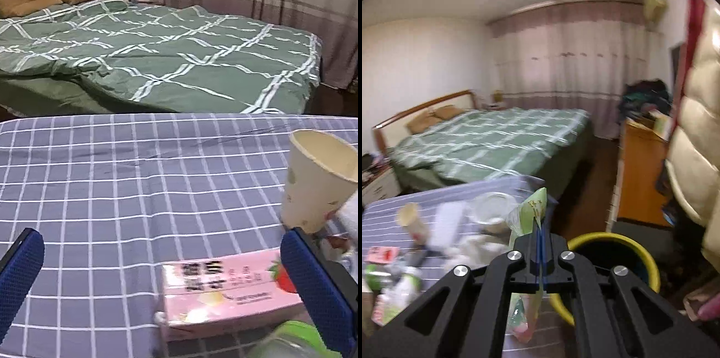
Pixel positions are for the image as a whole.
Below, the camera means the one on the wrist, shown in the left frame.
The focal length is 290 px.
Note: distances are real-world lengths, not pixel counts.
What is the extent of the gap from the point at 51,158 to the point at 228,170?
8.41 inches

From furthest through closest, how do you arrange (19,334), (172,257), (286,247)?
(172,257), (19,334), (286,247)

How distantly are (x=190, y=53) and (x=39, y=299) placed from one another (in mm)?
1195

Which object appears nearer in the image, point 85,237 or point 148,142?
point 85,237

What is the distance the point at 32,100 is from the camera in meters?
1.04

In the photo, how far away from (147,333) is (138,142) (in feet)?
0.75

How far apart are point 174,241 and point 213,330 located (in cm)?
9.8

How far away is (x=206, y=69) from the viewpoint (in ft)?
3.40

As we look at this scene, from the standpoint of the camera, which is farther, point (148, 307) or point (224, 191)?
point (224, 191)

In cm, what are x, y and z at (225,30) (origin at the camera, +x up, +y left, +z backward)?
(91.2, -30.6, -162.1)

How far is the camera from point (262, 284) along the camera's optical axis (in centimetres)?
19.0

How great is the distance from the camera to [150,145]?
1.157ft

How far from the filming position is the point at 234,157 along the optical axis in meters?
0.36

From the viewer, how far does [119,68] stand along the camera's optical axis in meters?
1.02

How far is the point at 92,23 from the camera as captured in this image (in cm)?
164.6

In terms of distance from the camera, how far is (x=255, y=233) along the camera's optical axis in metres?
0.28

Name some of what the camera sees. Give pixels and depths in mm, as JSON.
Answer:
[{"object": "bed", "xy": [142, 64], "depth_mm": 1062}]

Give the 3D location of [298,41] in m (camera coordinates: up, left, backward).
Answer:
(0.876, -0.803, -1.625)
